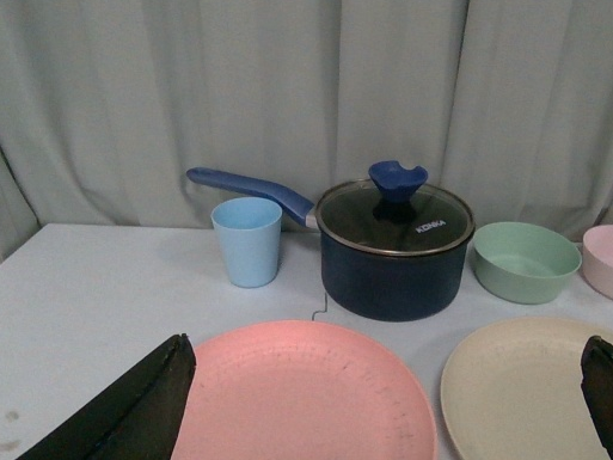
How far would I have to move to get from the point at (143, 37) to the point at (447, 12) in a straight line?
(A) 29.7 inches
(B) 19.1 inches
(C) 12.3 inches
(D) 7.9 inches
C
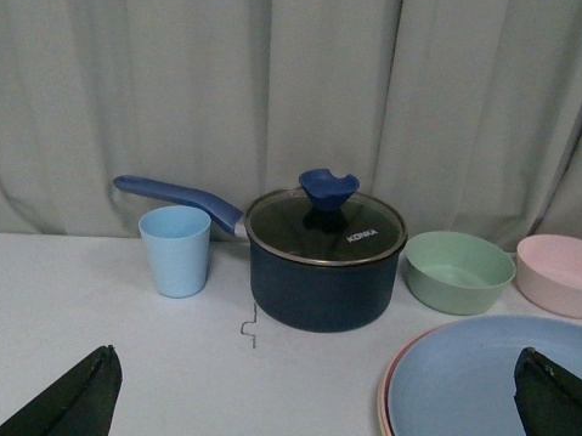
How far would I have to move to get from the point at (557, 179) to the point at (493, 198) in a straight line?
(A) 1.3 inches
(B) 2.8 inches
B
